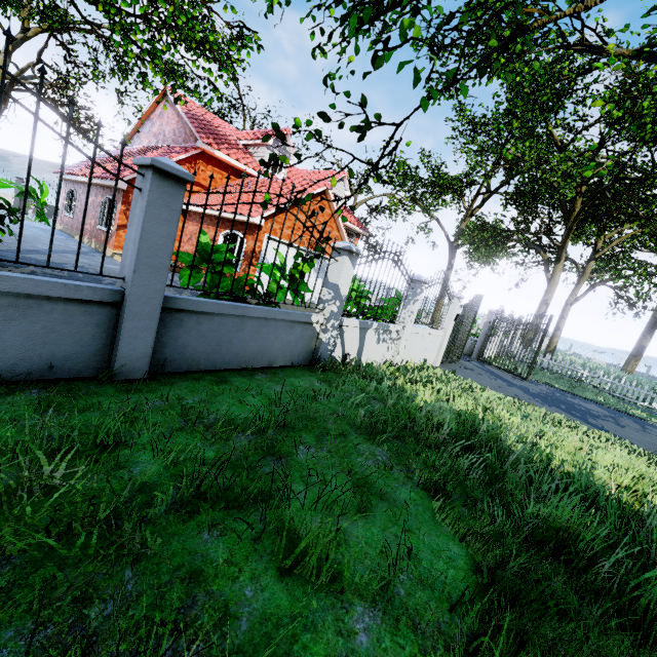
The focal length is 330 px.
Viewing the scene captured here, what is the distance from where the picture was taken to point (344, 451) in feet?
10.4

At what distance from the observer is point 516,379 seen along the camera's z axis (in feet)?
45.6

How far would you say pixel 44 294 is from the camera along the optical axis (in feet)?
9.48

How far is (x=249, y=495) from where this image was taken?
2.37 m

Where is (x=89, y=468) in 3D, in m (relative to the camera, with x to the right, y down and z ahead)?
(-1.54, 0.90, 2.12)

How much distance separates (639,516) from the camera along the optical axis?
3486 millimetres

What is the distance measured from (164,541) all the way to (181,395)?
188cm

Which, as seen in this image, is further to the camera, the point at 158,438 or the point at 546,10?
the point at 546,10

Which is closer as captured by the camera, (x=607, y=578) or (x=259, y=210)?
(x=607, y=578)

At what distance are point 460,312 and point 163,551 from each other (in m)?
11.0

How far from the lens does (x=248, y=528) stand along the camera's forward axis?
2.09 meters

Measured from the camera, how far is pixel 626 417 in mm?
12391

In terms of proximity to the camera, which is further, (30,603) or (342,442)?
(342,442)

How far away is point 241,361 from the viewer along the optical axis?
4859 millimetres

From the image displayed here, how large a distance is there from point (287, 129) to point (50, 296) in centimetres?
1992

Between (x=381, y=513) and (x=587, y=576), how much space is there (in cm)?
148

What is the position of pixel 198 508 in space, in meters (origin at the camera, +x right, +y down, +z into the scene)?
(-0.84, 1.17, 2.12)

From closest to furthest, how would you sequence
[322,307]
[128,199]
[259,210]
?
1. [322,307]
2. [259,210]
3. [128,199]

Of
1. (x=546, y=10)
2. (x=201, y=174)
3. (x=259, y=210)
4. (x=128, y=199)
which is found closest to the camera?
(x=546, y=10)

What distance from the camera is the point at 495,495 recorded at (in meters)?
3.15

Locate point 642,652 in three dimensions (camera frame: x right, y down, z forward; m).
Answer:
(1.77, 1.83, 1.85)

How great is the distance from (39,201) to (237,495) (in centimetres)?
903

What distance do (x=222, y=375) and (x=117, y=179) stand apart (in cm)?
249
